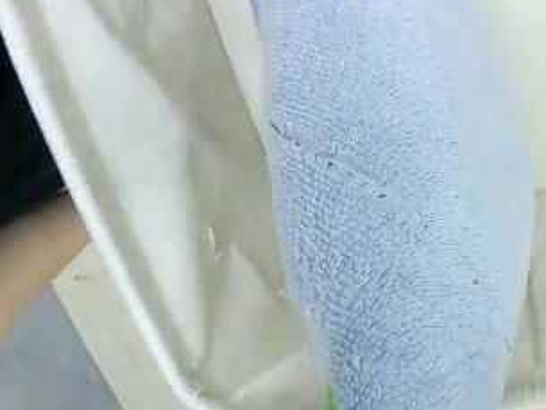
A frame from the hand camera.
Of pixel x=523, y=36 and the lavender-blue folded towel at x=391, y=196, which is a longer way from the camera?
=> pixel x=523, y=36
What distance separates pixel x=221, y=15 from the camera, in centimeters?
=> approx. 29.0cm
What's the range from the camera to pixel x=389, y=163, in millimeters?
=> approx. 123mm
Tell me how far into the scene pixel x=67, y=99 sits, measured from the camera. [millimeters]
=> approx. 206mm
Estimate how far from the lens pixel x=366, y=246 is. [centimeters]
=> approx. 11.8cm
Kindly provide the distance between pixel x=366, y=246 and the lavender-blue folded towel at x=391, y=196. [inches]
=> approx. 0.4in
